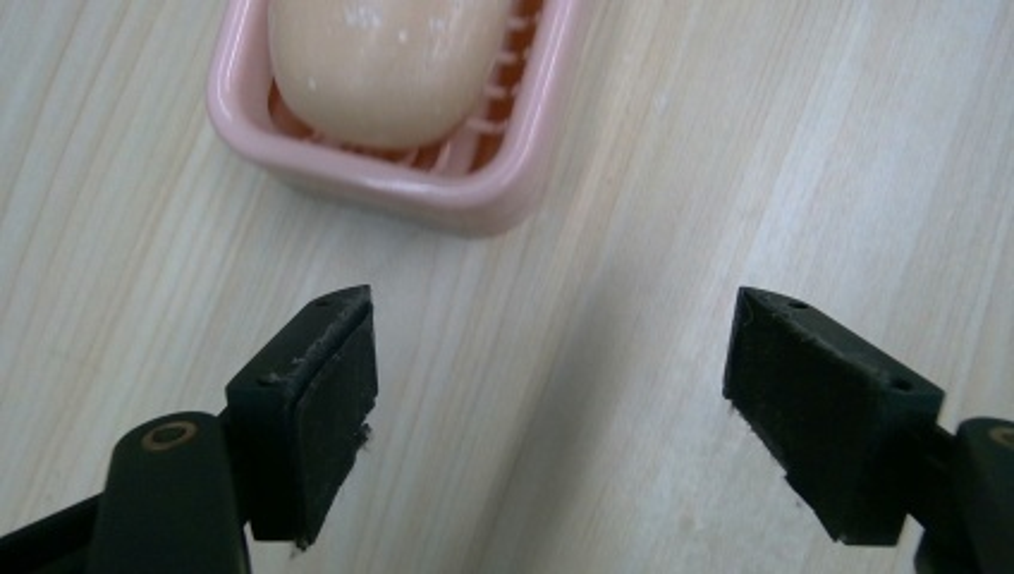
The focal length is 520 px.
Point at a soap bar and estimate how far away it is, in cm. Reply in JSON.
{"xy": [381, 63], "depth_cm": 11.3}
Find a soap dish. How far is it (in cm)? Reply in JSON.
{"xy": [462, 185], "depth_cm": 12.1}
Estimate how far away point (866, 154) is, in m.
0.14
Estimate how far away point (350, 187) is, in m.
0.13
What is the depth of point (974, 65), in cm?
14.4
